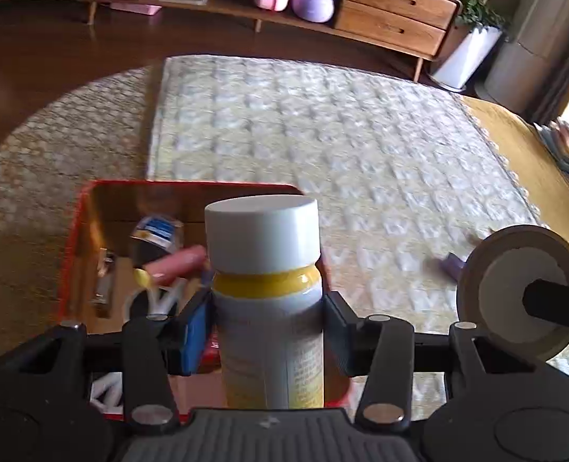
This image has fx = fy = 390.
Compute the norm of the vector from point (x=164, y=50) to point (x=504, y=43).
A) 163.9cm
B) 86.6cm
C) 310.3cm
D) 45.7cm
A
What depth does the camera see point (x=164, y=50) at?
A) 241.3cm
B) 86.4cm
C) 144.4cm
C
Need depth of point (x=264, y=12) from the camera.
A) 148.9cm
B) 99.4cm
A
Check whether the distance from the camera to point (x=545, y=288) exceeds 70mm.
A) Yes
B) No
A
